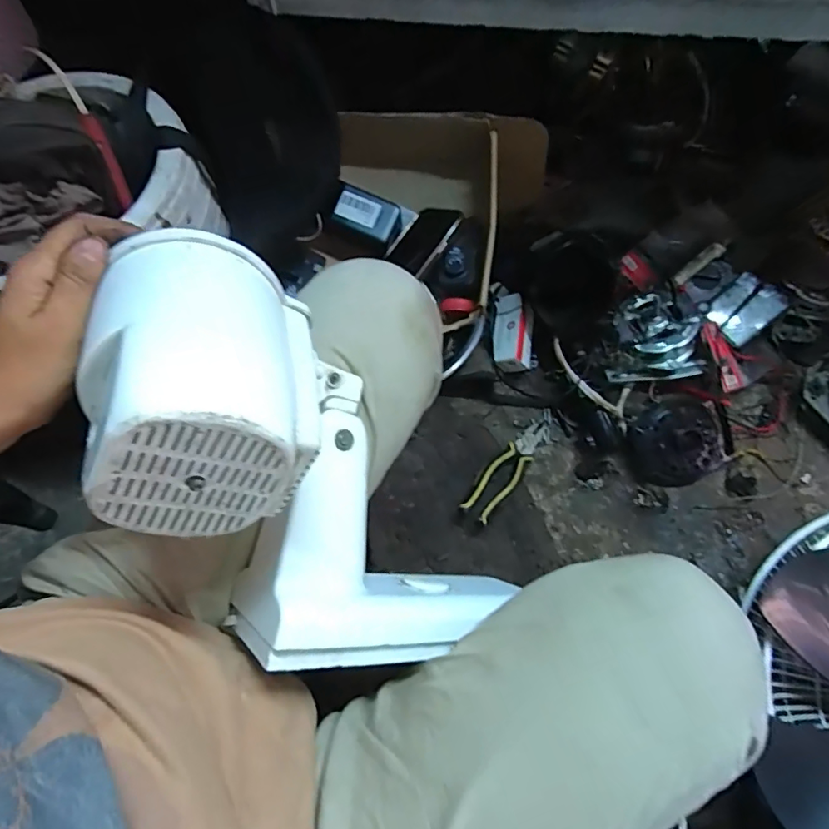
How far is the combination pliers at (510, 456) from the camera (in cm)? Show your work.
Edge pixels: (552, 419), (476, 520)
True size across the view ≈ 17.9 cm
Apparent size = √((552 - 476)² + (520 - 419)²) = 126 px
Focal length ≈ 520 px
Distance from the camera = focal length × true size / apparent size = 520 × 17.9 / 126 = 73.9 cm
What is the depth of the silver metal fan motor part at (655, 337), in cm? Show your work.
Edge pixels: (607, 362), (705, 362)
True size across the view ≈ 14.6 cm
Apparent size = 705 - 607 = 98 px
Distance from the camera = focal length × true size / apparent size = 520 × 14.6 / 98 = 77.5 cm
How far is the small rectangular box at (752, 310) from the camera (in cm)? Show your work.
Edge pixels: (721, 333), (773, 285)
True size across the view ≈ 10.4 cm
Apparent size = √((773 - 721)² + (333 - 285)²) = 71 px
Distance from the camera = focal length × true size / apparent size = 520 × 10.4 / 71 = 76.2 cm
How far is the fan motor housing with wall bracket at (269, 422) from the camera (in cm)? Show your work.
Edge pixels: (114, 248), (429, 660)
True size across the view ≈ 32.6 cm
Apparent size = √((429 - 114)² + (660 - 248)²) = 519 px
Distance from the camera = focal length × true size / apparent size = 520 × 32.6 / 519 = 32.7 cm
